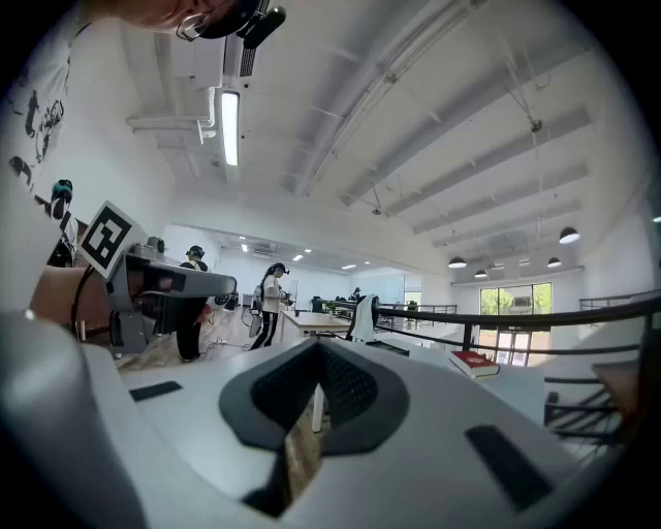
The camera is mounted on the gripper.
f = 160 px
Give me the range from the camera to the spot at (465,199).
3.27 m

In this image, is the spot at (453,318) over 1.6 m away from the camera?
no

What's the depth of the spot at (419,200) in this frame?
3.62 m

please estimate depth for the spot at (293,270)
6.74 m

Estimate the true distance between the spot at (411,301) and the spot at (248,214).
6.46 m

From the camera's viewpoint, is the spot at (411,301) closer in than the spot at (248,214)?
no

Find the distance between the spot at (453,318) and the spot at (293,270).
6.21 m

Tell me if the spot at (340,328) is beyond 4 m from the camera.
no

